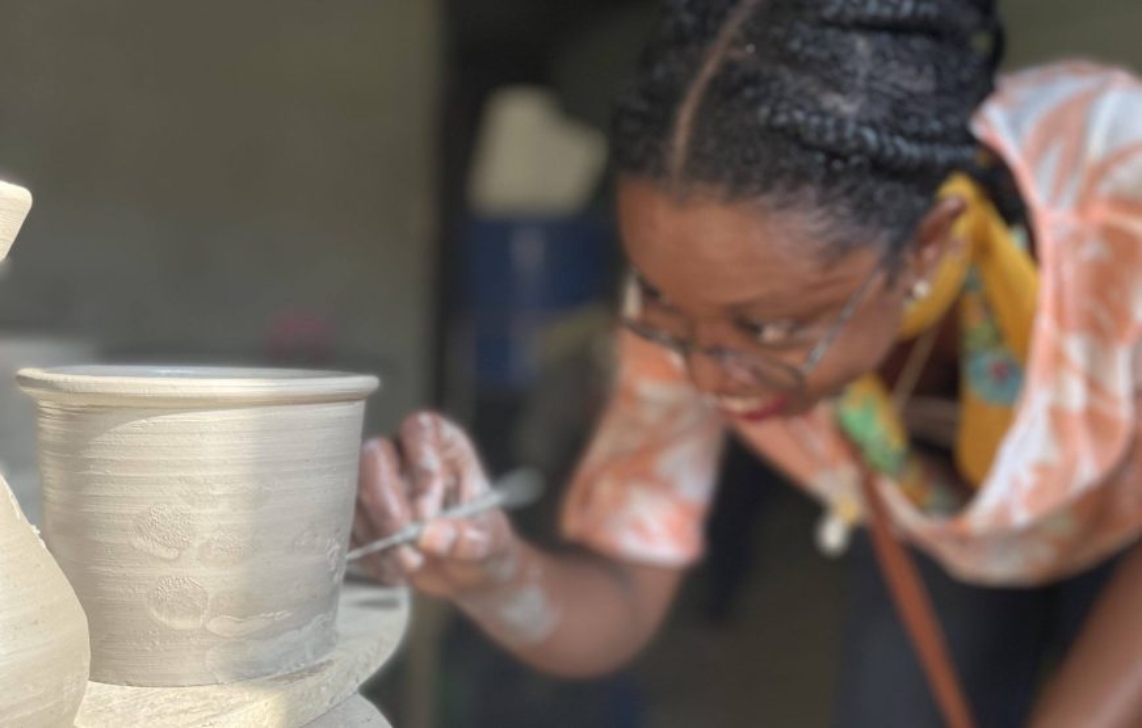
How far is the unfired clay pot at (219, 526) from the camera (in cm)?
69.0
